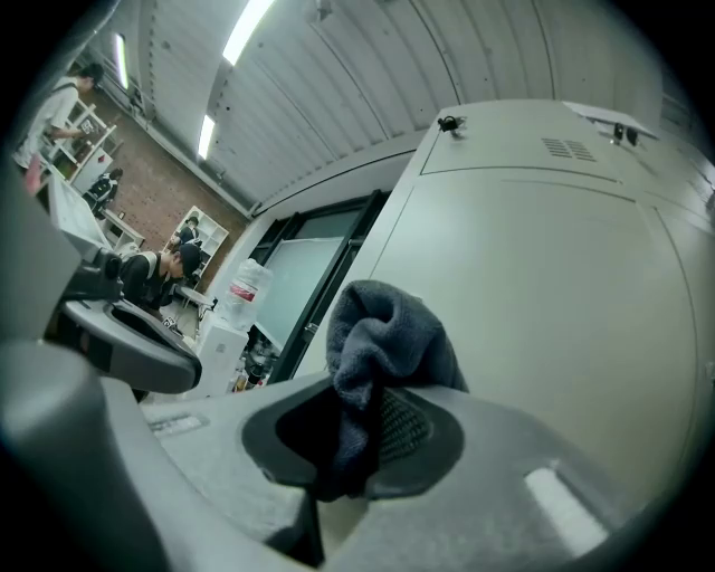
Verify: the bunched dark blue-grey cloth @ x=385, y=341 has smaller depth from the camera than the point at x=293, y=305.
Yep
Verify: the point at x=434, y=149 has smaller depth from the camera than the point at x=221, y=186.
Yep
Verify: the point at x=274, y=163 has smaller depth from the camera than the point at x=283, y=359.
Nope
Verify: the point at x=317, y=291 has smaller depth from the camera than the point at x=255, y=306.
Nope
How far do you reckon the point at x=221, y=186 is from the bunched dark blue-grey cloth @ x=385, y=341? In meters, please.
About 5.00 meters
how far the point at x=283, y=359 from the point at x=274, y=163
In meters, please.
About 2.93 meters
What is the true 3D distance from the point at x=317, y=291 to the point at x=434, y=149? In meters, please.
About 1.22 meters
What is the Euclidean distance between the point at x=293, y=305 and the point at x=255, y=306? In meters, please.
About 0.52 meters
